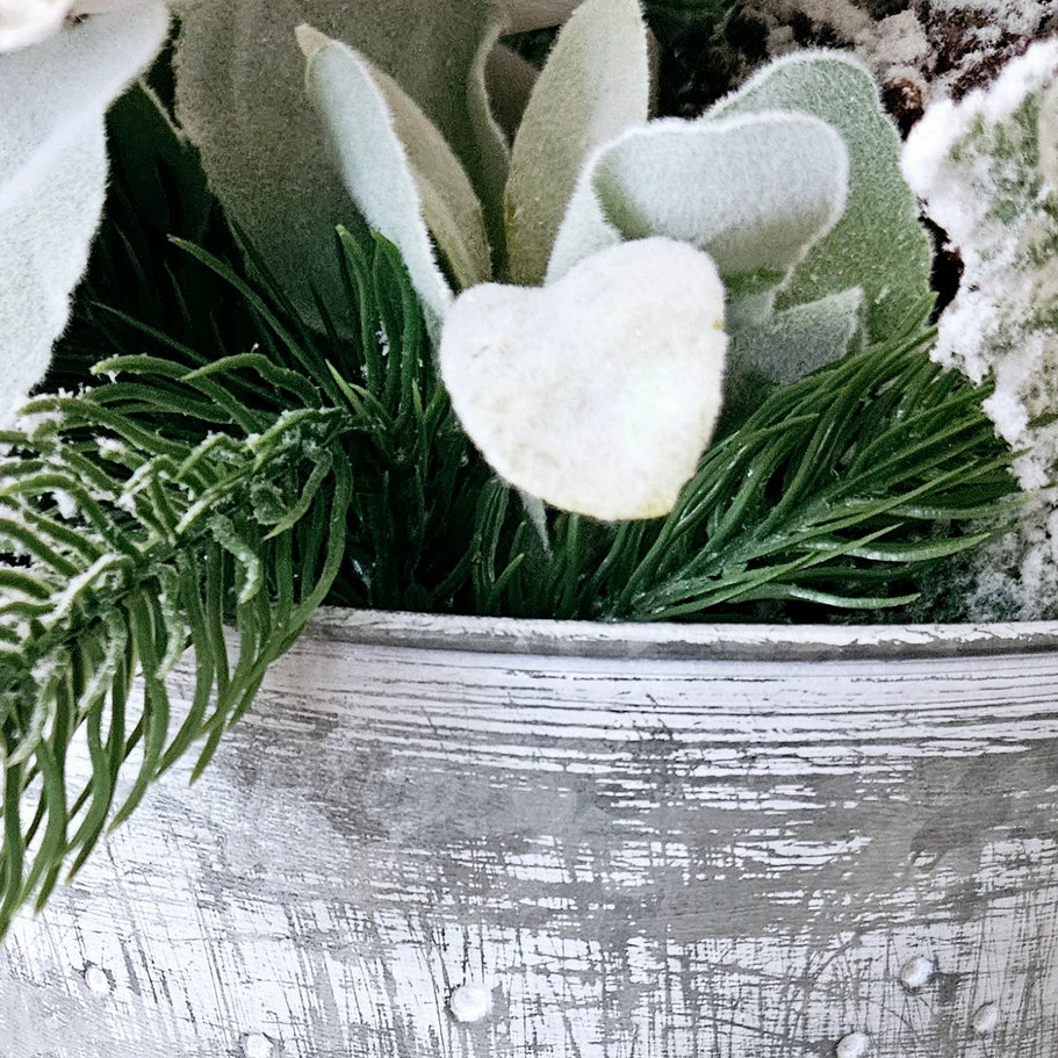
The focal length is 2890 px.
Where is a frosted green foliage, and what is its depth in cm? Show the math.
Location: (604, 196)
Edges: (361, 216), (926, 294)
Span in pixels = √((926 − 361)² + (294 − 216)²) = 570 px
Physical span ≈ 6.4 cm
Depth = focal length × physical span / span in pixels = 2890 × 6.4 / 570 = 32.4 cm
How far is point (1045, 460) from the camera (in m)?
0.335
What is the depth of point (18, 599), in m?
0.312
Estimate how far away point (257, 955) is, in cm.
36.5
